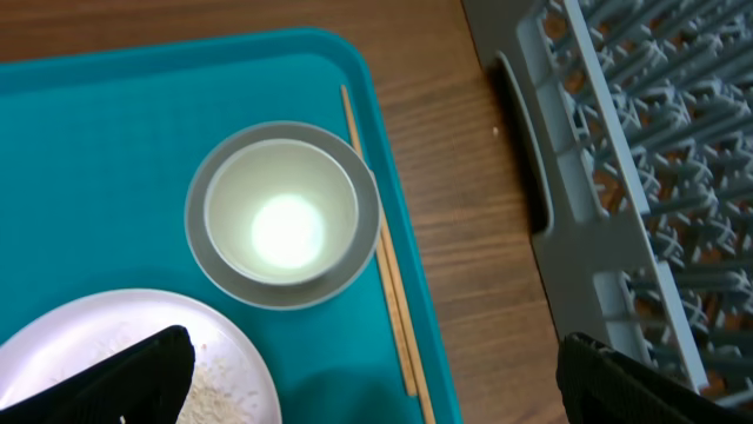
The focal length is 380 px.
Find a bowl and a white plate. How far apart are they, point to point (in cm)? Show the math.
Bowl: pixel (359, 252), depth ~ 24.0 cm
White plate: pixel (230, 346), depth ~ 25.4 cm
Offset in the image plane ~ 10.9 cm
Depth offset = 25.4 - 24.0 = 1.4 cm
Straight-line distance = sqrt(offset in the image plane**2 + depth offset**2) = sqrt(10.9**2 + 1.4**2) = 11.0 cm
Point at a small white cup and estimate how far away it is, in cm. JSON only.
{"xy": [280, 224], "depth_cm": 27.5}
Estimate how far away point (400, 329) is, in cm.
27.7
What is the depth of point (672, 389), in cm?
6.5
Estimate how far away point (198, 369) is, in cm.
24.9
